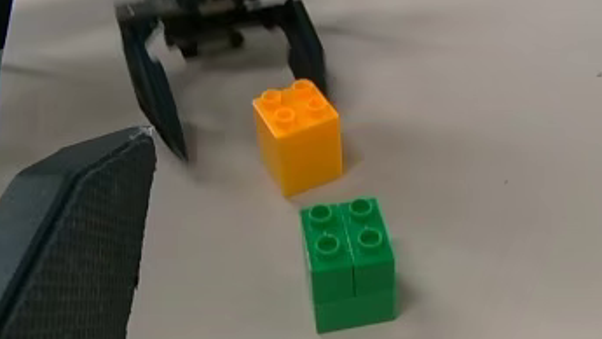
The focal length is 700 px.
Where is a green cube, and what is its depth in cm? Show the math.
Location: (323, 226)
Endpoints: (321, 204), (335, 299)
Apparent span = √((335 − 321)² + (299 − 204)²) = 96 px
Real span ≈ 3.3 cm
Depth = focal length × real span / apparent span = 700 × 3.3 / 96 = 24.1 cm
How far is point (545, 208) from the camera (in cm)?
29.8
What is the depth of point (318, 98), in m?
0.306
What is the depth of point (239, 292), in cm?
27.1
